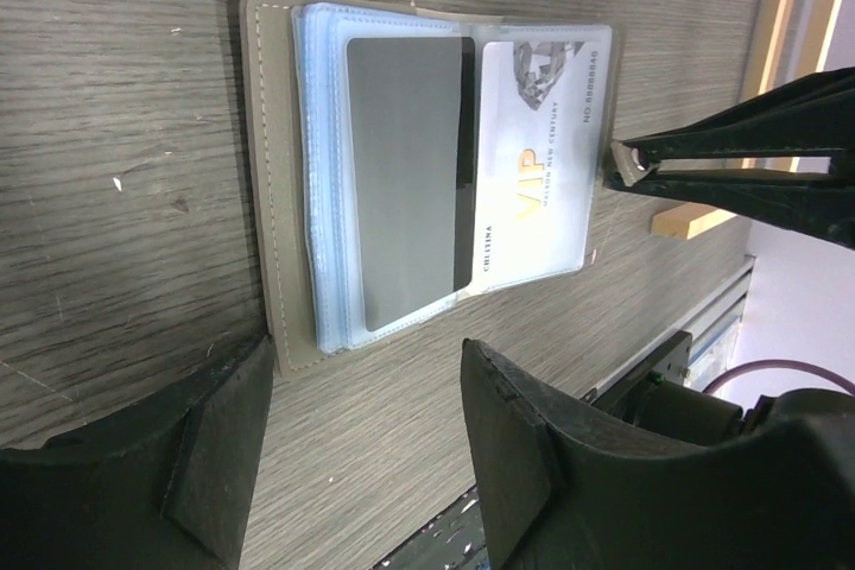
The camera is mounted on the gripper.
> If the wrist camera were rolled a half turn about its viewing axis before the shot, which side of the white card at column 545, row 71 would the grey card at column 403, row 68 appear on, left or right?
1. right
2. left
1. right
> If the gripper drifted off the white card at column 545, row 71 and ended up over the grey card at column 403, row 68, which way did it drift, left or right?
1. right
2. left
2. left
